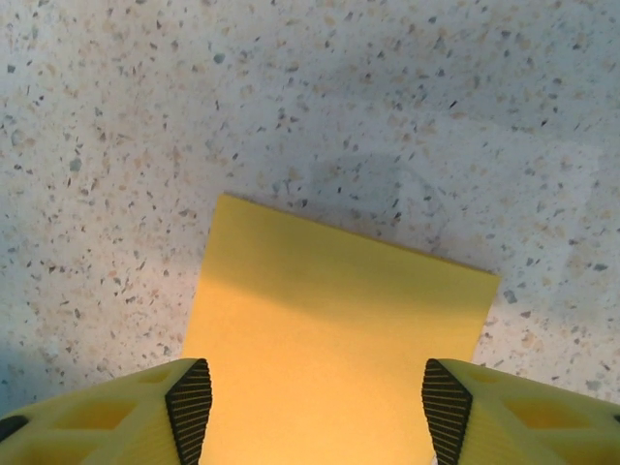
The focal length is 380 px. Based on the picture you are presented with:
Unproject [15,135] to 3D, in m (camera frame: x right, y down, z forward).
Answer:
(-0.105, -0.036, 0.133)

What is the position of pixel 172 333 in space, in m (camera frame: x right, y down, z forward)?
(-0.050, 0.035, 0.136)

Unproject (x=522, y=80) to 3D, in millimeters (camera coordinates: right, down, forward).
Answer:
(64, -47, 113)

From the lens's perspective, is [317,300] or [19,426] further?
[317,300]

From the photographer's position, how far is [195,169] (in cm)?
12.8

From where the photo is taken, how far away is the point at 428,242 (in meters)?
0.123

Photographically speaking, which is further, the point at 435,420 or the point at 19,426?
the point at 435,420

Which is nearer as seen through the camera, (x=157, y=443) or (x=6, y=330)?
(x=157, y=443)

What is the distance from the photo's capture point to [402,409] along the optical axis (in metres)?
0.130

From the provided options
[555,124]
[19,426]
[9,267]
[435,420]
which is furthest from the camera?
[9,267]

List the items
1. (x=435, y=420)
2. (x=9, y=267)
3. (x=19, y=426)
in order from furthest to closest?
1. (x=9, y=267)
2. (x=435, y=420)
3. (x=19, y=426)

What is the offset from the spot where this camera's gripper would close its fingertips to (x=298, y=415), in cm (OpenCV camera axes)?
(-0.6, 2.9, 4.2)

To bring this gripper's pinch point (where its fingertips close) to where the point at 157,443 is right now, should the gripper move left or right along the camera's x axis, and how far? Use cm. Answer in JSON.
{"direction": "left", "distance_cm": 2.8}

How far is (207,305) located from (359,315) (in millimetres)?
53

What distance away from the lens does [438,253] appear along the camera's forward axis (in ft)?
0.402

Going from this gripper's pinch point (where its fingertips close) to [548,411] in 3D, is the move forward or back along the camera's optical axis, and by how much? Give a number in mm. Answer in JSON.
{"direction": "back", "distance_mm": 25}

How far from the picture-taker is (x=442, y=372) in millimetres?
81

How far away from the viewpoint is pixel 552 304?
0.121 m

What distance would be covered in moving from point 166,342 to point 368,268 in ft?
0.255

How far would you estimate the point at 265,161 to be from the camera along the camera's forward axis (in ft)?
0.409

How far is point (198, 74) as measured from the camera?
123mm

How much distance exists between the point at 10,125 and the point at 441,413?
16.4cm

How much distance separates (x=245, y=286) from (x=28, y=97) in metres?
0.100

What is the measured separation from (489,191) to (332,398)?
0.286 feet

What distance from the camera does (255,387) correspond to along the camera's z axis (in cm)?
13.6

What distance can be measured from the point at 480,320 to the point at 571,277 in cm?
3.1

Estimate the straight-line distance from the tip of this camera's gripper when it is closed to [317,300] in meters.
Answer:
0.038
